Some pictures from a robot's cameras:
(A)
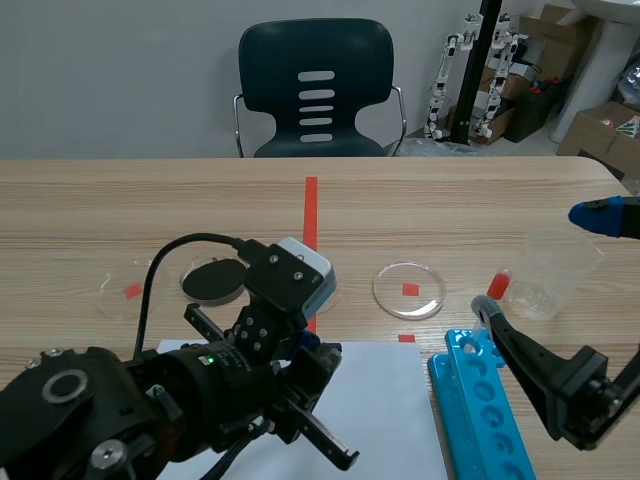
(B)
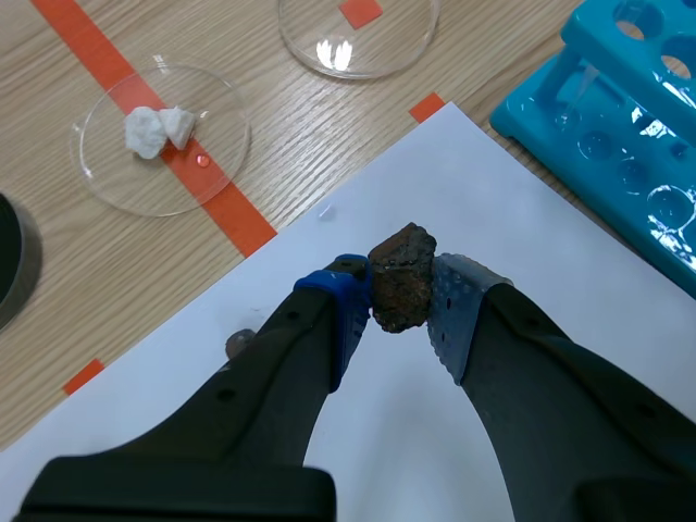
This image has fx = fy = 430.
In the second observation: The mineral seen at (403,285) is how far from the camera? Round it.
That's 5 inches.

